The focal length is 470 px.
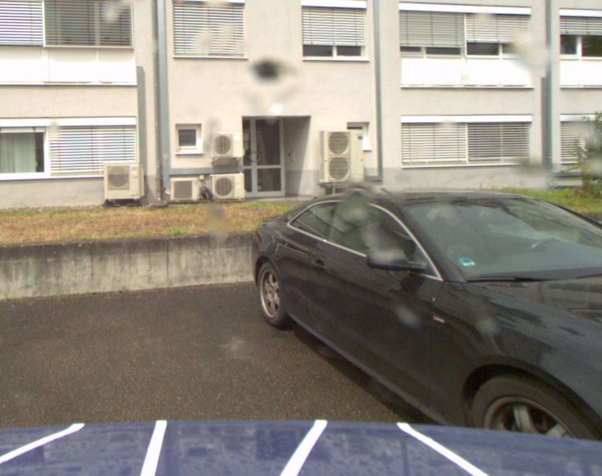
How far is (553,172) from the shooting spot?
630 inches

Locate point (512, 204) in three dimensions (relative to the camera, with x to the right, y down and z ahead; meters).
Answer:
(4.44, -0.82, 12.39)

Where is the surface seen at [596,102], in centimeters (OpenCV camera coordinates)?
(826, -411, 1669)

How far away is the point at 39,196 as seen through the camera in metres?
9.73

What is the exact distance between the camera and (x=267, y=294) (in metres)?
4.83

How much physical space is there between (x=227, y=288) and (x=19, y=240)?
3.33m

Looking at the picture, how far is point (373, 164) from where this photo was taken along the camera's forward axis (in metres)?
13.6

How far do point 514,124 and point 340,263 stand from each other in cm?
1326

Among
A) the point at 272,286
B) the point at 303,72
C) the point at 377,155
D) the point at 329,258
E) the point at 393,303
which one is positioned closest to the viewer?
the point at 393,303

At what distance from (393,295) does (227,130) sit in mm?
9422

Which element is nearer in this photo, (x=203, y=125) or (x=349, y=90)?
(x=203, y=125)

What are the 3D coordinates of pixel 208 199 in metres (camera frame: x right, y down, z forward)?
(-2.22, -0.89, 11.12)

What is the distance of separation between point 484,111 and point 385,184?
3685mm

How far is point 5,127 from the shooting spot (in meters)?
9.18

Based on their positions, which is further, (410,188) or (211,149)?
(410,188)

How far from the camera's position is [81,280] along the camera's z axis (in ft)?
17.8

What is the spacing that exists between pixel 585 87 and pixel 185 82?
12.2m

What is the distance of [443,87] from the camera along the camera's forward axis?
1447 cm

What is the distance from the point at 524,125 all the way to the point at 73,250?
13.8 m

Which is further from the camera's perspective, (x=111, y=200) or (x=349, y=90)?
(x=349, y=90)

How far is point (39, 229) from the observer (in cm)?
732

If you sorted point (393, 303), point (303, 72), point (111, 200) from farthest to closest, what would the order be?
point (303, 72) > point (111, 200) > point (393, 303)

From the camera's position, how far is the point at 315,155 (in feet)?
42.0
